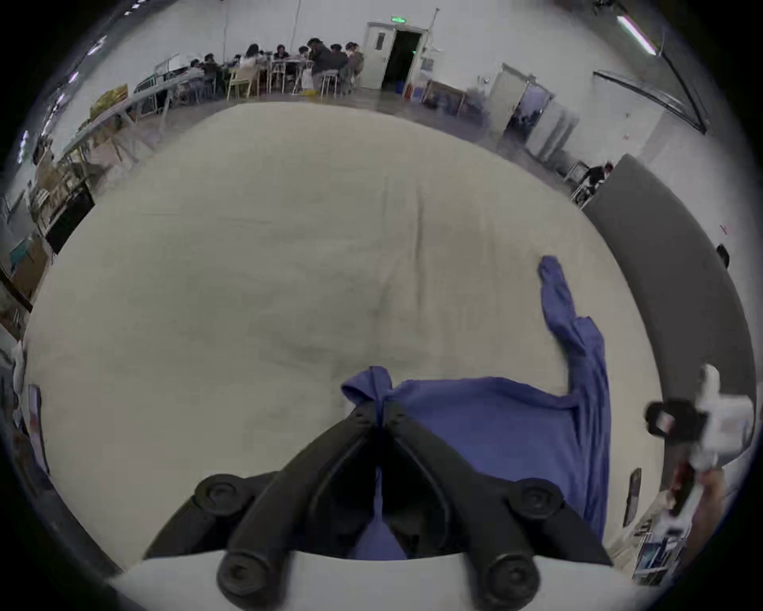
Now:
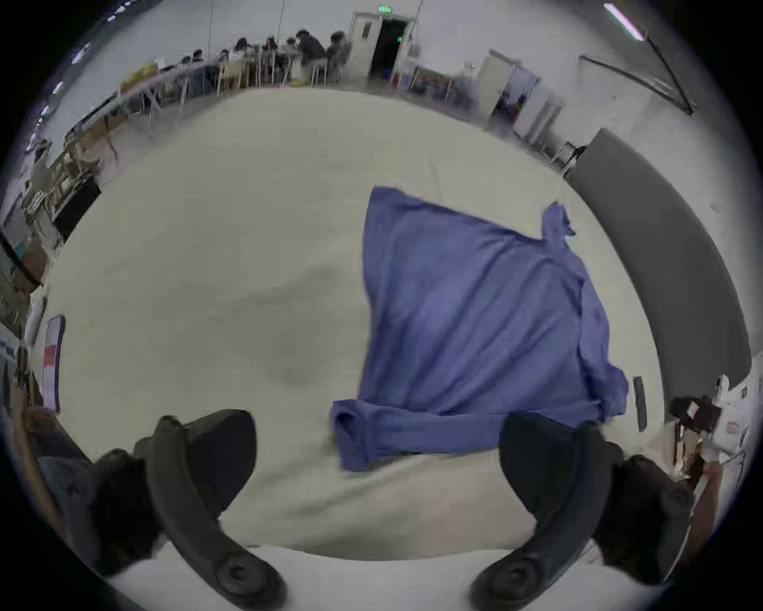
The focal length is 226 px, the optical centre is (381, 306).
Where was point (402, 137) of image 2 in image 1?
[388, 166]
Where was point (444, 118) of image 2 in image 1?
[451, 136]
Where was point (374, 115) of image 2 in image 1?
[361, 134]
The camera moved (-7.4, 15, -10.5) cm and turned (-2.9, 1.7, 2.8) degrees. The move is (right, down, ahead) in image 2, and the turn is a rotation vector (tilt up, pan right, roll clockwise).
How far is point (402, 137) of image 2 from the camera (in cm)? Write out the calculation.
In image 1: (388, 166)
Lens distortion: too large to triangulate
Depth ≈ 52.1 cm
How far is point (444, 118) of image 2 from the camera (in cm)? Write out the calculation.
In image 1: (451, 136)
Lens distortion: too large to triangulate
Depth ≈ 82.4 cm
